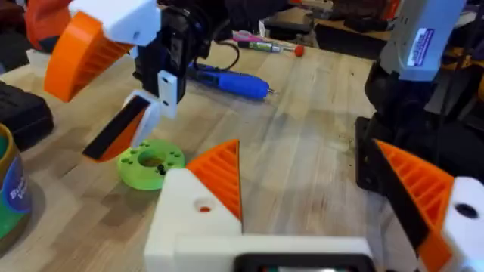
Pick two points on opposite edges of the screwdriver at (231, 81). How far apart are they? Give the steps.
Actual size ≈ 4.2 cm
Opposite edges: (229, 91), (234, 72)
Apparent size = √((234 - 229)² + (91 - 72)²) = 20 px
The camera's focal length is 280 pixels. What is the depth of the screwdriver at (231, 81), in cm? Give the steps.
Distance = focal length × actual size / apparent size = 280 × 4.2 / 20 = 58.8 cm
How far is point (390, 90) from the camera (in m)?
0.38
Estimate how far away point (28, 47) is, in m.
2.75
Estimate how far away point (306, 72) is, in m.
0.72
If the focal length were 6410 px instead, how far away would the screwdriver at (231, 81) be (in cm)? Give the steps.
Distance = focal length × actual size / apparent size = 6410 × 4.2 / 20 = 1346.1 cm
